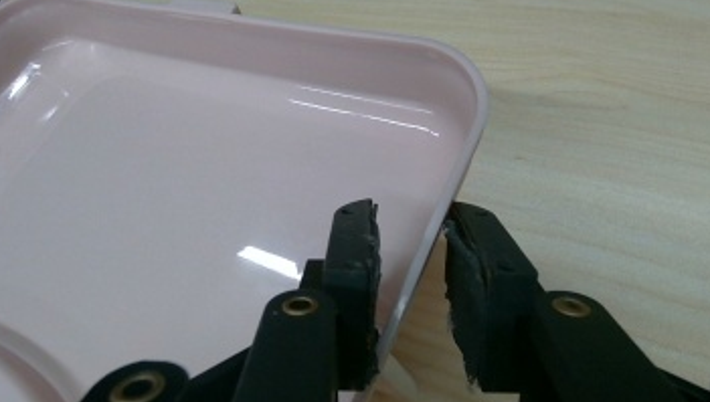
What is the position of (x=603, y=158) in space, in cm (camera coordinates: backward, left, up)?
(-18.3, -10.6, 1.8)

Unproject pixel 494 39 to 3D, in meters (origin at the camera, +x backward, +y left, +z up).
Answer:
(-0.221, -0.071, 0.082)

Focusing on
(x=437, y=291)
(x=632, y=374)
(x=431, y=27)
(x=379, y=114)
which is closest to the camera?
(x=632, y=374)

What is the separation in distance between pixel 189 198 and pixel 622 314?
0.175 metres

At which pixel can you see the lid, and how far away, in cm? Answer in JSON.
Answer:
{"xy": [179, 170], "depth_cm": 18.6}

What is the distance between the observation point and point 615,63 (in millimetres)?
194

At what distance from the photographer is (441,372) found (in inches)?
7.00

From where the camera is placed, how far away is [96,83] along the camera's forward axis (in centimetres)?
21.1

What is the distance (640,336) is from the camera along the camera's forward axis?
0.157 meters

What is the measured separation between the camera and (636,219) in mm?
171

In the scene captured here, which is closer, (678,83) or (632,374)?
(632,374)

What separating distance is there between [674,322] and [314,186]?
14.2 centimetres

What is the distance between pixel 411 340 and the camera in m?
0.186

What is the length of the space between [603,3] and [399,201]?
0.152 meters

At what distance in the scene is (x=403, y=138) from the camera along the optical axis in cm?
16.3

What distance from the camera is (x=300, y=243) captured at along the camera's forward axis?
0.529ft

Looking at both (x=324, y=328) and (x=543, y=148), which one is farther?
(x=543, y=148)

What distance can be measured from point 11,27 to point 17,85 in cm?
2.6
